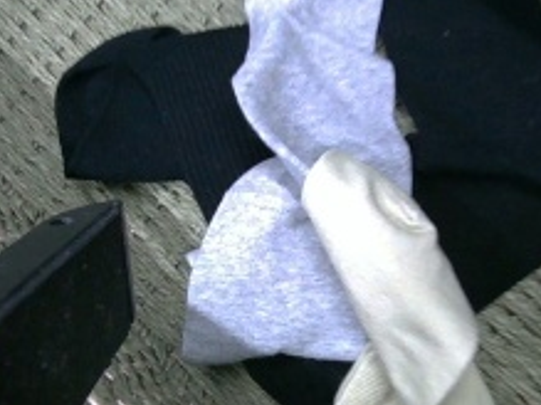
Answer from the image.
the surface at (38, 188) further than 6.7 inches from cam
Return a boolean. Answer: true
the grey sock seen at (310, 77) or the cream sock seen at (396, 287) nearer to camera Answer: the cream sock
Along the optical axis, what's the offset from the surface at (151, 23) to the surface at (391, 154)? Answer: around -2.1 inches
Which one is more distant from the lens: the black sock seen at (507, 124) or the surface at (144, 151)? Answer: the surface at (144, 151)
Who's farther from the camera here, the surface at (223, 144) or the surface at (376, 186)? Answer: the surface at (223, 144)
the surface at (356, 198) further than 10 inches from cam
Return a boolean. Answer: false
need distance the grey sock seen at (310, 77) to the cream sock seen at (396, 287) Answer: around 3.7 inches
